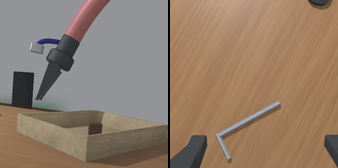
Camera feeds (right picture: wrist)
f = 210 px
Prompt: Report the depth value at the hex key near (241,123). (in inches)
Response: 7.2 inches

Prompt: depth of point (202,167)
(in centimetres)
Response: 18.2 centimetres

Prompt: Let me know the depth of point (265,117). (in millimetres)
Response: 185 millimetres

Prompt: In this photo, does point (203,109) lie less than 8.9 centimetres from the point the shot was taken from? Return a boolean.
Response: False

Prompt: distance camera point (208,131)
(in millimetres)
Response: 187 millimetres

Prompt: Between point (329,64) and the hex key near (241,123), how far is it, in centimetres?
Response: 9.5 centimetres

